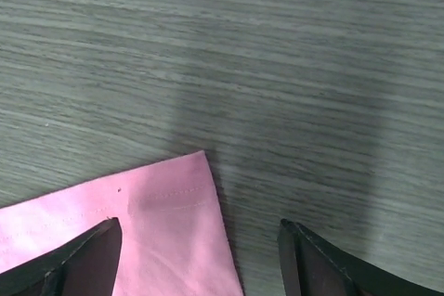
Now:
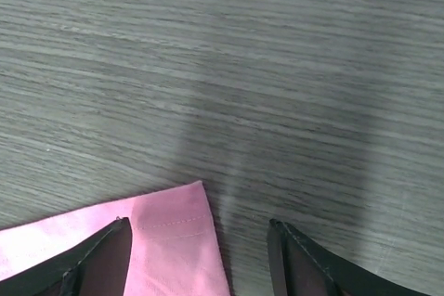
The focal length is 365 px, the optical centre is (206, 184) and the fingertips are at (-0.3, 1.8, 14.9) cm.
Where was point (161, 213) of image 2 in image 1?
[163, 184]
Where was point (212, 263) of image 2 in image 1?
[216, 234]
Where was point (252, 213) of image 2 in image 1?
[255, 183]
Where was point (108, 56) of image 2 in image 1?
[106, 26]
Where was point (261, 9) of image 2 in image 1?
out of view
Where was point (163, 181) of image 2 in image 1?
[165, 153]
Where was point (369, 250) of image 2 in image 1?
[373, 216]
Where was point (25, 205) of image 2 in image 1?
[25, 182]
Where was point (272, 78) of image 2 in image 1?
[274, 44]
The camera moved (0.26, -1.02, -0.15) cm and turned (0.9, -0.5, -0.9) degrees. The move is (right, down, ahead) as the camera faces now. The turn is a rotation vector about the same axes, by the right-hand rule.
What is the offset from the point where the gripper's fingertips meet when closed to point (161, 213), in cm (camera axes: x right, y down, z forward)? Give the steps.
Same point in image 1: (163, 184)
Lens distortion: small
With the camera's turn undone = (163, 184) rotated by (-0.9, 0.5, 0.9) degrees = (166, 189)
Parallax in y = 189 - 213 = -24 px
Pixels from centre = 189 - 184 = 5 px
Depth = (focal length * move down - pixels from centre * move ahead) / parallax = (365 * (-1.02) - 5 * (-0.15)) / (-24) = (-372.3 - (-0.75)) / (-24) = -371.55 / (-24) = 15.5 cm
Right of the camera = (x - centre x) * depth / focal length = (161 - 206) * 15.5 / 365 = -1.9 cm
Down from the camera = (y - centre y) * depth / focal length = (213 - 184) * 15.5 / 365 = 1.2 cm
Offset = (right, down, depth) - fingertips = (-1.9, 1.2, 15.5) - (-0.3, 1.8, 14.9) = (-1.6, -0.6, 0.6) cm
Between the fingers? maybe
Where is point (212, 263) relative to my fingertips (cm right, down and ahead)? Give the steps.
Same point in image 1: (216, 234)
Lens distortion: small
With the camera's turn undone = (216, 234) rotated by (-0.9, 0.5, 0.9) degrees = (218, 240)
Parallax in y = 240 - 263 = -23 px
Pixels from centre = 240 - 184 = 56 px
Depth = (focal length * move down - pixels from centre * move ahead) / parallax = (365 * (-1.02) - 56 * (-0.15)) / (-23) = (-372.3 - (-8.4)) / (-23) = -363.9 / (-23) = 15.8 cm
Right of the camera = (x - centre x) * depth / focal length = (212 - 206) * 15.8 / 365 = 0.3 cm
Down from the camera = (y - centre y) * depth / focal length = (263 - 184) * 15.8 / 365 = 3.4 cm
Offset = (right, down, depth) - fingertips = (0.3, 3.4, 15.8) - (-0.3, 1.8, 14.9) = (0.6, 1.6, 0.9) cm
Between the fingers? maybe
